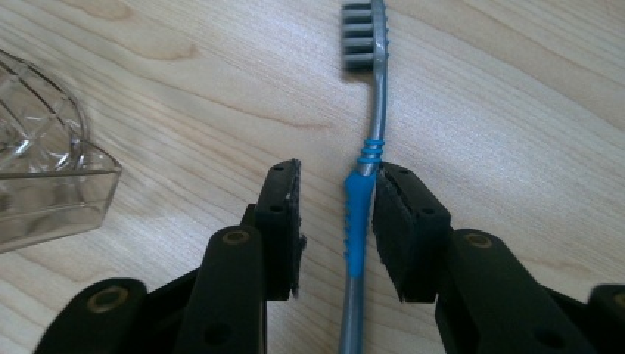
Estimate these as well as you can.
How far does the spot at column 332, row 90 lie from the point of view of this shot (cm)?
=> approx. 13.0 centimetres
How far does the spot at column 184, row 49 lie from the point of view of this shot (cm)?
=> approx. 13.3 centimetres
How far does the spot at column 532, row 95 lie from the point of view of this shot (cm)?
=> approx. 12.6 centimetres
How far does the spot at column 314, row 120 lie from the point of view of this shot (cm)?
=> approx. 13.0 centimetres
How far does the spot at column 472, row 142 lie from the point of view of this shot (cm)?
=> approx. 12.7 centimetres
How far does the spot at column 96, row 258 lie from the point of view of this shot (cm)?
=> approx. 13.3 centimetres
